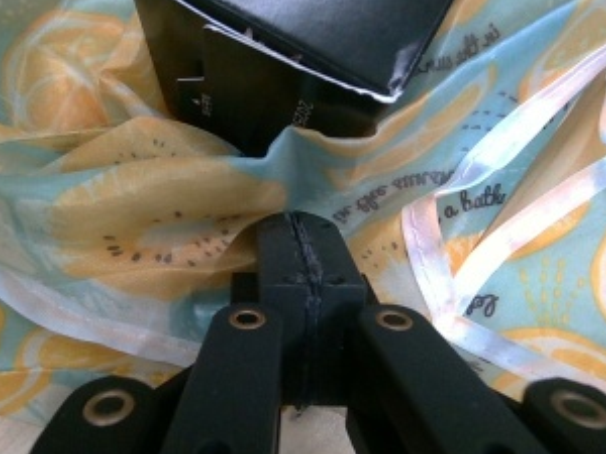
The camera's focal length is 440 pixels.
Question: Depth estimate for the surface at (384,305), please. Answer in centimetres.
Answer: 7.7 cm

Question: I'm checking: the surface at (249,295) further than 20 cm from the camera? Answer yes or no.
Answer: no

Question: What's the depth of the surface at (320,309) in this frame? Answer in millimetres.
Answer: 78 mm

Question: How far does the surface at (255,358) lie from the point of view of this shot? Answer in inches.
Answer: 2.4 in

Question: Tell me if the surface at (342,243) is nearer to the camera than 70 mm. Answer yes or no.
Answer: no

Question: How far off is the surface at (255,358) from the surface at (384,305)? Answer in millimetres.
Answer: 26 mm

